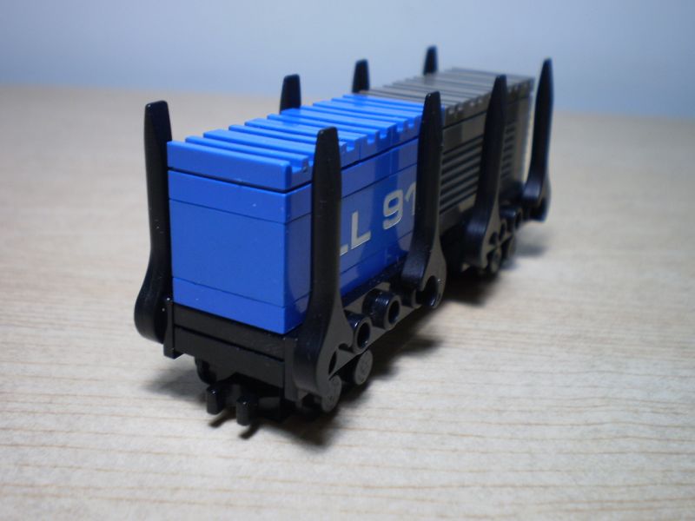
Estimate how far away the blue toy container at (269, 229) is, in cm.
10.9
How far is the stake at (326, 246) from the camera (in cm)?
9.1
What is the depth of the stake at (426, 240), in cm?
11.2
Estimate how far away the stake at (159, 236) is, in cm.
10.1
